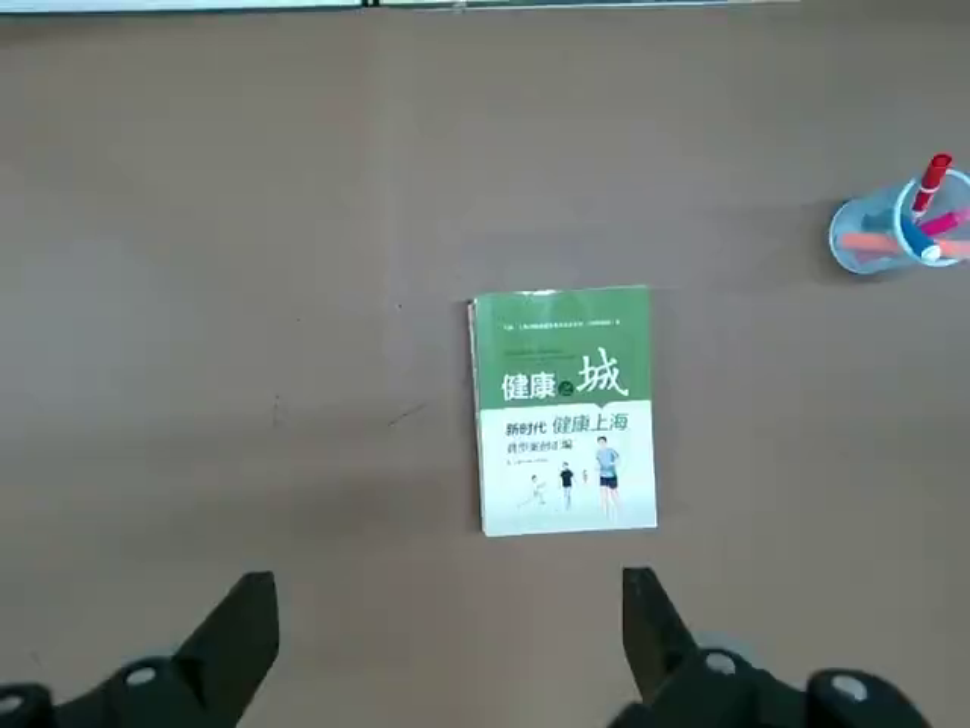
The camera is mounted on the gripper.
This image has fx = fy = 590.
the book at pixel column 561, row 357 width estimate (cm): 17
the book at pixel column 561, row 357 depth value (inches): 23
